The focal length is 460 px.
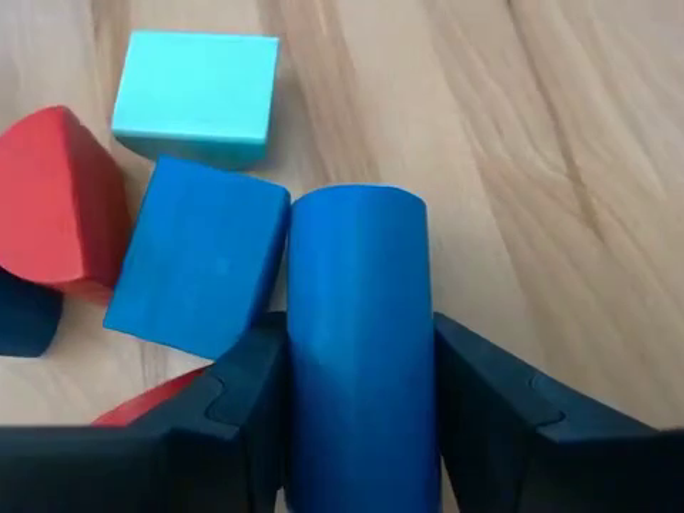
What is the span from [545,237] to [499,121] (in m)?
0.034

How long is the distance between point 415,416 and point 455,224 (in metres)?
0.056

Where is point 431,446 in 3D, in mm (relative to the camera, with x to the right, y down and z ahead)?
(15, 33, 81)

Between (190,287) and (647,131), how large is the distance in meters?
0.127

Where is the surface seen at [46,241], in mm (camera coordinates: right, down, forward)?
(-55, -3, 81)

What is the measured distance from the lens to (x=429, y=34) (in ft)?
0.442

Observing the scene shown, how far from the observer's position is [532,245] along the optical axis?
0.120m

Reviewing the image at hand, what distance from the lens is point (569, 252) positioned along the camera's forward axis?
0.120 meters

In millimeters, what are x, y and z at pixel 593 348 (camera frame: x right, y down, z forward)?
(60, 22, 114)

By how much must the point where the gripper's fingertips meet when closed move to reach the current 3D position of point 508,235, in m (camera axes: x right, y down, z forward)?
(0.039, -0.025, 0.011)

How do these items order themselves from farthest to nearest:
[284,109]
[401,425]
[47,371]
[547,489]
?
[284,109], [47,371], [401,425], [547,489]

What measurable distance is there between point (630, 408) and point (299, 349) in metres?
0.082

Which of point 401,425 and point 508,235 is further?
point 508,235

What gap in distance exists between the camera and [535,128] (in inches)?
5.08

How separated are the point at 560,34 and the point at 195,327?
0.130 metres

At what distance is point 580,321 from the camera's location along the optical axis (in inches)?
4.56

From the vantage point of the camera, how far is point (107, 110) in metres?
0.122

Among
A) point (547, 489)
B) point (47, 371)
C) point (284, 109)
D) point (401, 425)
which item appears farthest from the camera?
point (284, 109)

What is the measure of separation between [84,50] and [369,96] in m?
0.082

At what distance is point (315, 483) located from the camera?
0.076 metres

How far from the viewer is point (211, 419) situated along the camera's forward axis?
0.060 m

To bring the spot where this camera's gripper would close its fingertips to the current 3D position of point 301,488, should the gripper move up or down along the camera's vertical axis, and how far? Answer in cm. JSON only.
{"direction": "down", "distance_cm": 2.0}

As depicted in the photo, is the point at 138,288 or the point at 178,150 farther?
the point at 178,150

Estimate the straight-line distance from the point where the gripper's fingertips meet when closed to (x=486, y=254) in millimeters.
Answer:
40

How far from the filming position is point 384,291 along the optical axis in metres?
0.083

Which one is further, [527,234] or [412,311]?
[527,234]

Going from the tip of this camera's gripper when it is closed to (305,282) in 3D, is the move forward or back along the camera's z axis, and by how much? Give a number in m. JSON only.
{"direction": "back", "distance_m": 0.023}
